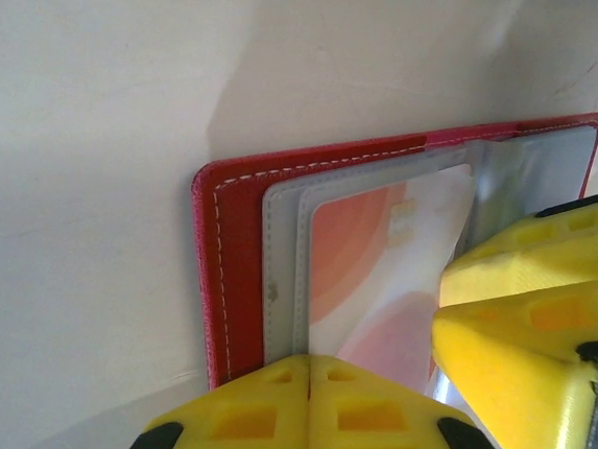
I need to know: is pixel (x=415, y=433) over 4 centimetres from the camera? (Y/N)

Y

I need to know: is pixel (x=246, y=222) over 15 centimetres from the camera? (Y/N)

N

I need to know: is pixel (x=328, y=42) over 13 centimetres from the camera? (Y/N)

N

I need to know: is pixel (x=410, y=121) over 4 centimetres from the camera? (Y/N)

Y

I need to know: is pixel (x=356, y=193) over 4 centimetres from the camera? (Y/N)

Y

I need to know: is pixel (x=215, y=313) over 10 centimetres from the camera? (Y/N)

N

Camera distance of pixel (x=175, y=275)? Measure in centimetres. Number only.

7.6

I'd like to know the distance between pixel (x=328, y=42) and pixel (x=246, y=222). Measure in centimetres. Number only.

3.8

